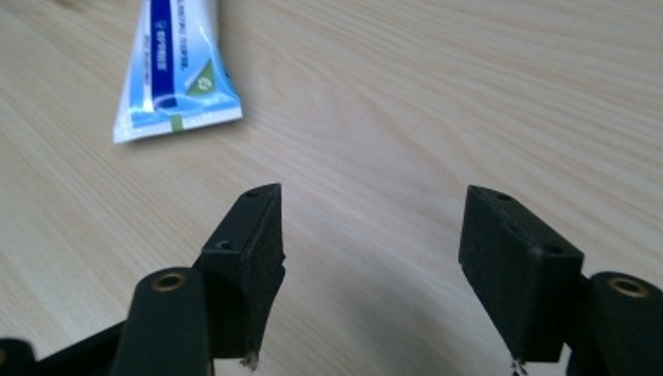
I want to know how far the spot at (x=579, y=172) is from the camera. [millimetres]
152 millimetres
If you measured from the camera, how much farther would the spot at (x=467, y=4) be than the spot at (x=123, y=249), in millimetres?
63 millimetres
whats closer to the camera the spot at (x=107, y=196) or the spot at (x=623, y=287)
The spot at (x=623, y=287)
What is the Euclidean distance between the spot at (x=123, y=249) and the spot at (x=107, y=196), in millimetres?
28 millimetres
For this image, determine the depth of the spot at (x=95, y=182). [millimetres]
169 millimetres
